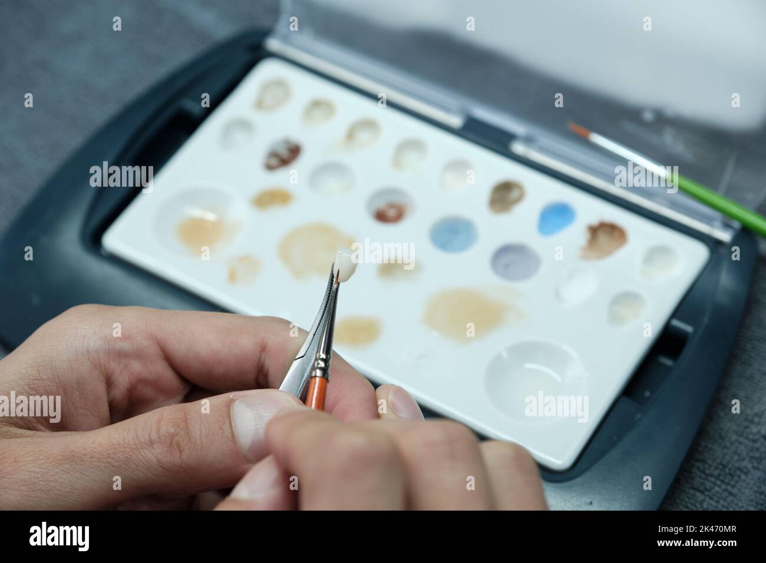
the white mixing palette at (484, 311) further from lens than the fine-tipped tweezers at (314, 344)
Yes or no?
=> Yes
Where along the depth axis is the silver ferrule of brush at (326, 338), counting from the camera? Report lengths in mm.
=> 308
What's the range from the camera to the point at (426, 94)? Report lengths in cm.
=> 46.4
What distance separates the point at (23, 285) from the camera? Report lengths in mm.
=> 412
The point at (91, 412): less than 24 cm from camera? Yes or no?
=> No
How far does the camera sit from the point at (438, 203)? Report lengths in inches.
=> 16.9
